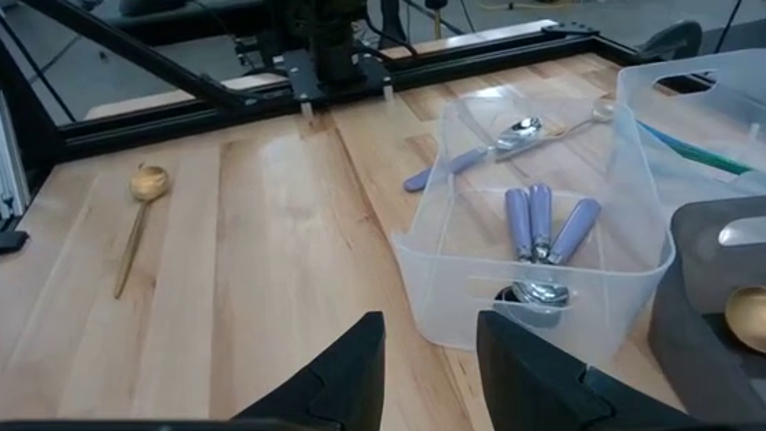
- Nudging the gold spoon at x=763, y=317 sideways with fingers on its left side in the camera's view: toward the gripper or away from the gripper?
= away from the gripper
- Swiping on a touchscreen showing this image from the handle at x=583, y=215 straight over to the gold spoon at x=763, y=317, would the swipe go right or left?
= right
